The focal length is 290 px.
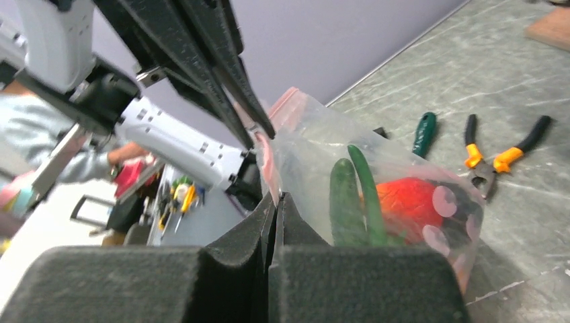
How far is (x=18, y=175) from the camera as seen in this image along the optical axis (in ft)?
8.10

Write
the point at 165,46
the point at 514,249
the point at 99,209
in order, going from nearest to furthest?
the point at 165,46 → the point at 514,249 → the point at 99,209

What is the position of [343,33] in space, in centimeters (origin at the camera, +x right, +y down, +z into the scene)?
(12.3, -29.5, 67.6)

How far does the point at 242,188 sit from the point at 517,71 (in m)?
0.46

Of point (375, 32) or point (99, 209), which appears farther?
point (99, 209)

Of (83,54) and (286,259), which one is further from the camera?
(83,54)

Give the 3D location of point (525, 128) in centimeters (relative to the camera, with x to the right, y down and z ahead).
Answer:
(31.2, -4.1, 38.3)

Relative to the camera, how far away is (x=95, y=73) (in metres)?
0.42

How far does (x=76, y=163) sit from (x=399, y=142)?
4.454 ft

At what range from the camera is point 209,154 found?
1.555ft

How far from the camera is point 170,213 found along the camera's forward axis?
916 mm

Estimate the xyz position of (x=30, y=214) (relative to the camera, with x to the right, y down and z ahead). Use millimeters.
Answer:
(-2117, 441, 2351)

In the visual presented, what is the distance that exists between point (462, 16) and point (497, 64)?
0.19 metres

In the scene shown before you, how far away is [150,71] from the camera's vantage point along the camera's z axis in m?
0.20

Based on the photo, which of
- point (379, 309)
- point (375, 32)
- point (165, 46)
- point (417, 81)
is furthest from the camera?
point (375, 32)

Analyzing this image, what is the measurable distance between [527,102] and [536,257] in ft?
0.72

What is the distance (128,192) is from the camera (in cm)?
135.8

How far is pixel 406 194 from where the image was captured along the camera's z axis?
231 millimetres

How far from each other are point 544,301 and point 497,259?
5.2cm

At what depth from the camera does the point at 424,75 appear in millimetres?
565

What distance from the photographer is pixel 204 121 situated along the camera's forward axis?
0.77 meters

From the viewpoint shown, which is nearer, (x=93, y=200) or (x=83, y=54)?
(x=83, y=54)

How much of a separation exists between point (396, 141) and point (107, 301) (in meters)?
0.53

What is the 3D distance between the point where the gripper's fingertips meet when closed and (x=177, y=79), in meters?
0.11

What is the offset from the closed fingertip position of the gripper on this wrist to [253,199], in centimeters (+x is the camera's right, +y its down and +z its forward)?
(-5.7, 4.7, 34.1)

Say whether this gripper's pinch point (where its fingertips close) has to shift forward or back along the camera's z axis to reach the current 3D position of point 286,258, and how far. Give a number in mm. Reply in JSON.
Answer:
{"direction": "back", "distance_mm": 116}

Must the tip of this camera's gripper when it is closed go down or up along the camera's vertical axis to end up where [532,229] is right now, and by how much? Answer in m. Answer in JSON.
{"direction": "down", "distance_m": 0.057}
